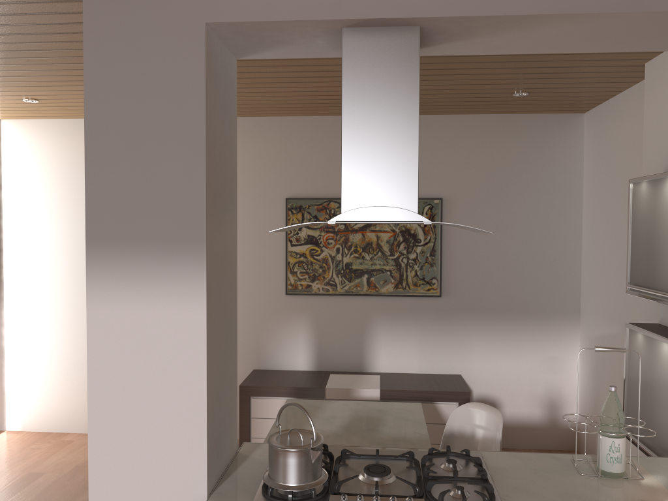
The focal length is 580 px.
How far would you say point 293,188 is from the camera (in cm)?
477

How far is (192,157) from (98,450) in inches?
39.7

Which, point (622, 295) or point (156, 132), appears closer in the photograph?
point (156, 132)

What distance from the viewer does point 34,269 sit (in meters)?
4.98

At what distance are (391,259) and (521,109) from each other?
154 centimetres

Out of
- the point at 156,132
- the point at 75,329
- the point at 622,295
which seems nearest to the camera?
the point at 156,132

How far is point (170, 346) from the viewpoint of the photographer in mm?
1869

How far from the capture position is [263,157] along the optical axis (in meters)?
4.78

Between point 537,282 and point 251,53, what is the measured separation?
3311 mm

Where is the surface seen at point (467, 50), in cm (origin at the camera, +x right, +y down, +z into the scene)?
(48, -72, 209)

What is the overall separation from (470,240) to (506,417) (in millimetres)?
1468

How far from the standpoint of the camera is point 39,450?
4.62 metres

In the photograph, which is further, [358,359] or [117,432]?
[358,359]

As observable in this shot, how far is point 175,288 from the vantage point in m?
1.86

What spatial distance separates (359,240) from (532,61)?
80.0 inches

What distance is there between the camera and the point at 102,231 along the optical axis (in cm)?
187

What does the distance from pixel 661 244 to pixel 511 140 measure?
2.13 metres

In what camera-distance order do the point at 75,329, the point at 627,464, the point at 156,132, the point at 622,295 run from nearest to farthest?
the point at 156,132
the point at 627,464
the point at 622,295
the point at 75,329

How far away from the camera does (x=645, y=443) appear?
280 cm

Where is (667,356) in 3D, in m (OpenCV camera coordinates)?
(1.50, 0.48, 2.60)

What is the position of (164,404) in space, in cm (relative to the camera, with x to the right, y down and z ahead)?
(-55, 50, 188)

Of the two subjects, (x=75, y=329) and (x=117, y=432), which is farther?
(x=75, y=329)

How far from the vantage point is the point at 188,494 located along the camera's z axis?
1.88 m
